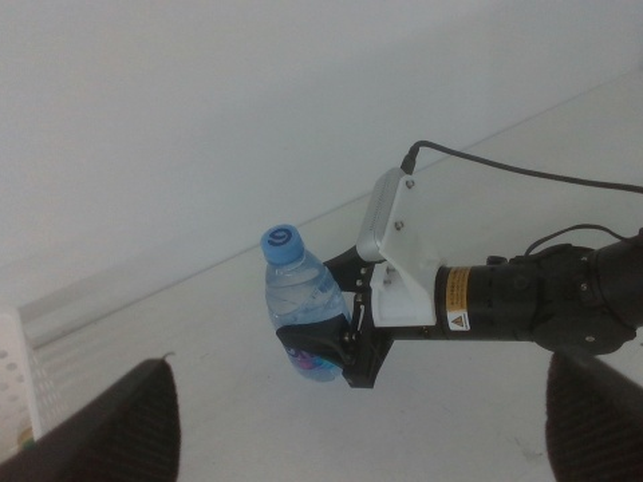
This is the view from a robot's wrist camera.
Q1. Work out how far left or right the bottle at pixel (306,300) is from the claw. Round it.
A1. 3 cm left

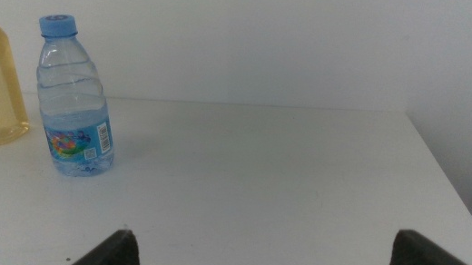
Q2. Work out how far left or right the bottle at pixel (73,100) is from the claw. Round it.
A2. 17 cm left

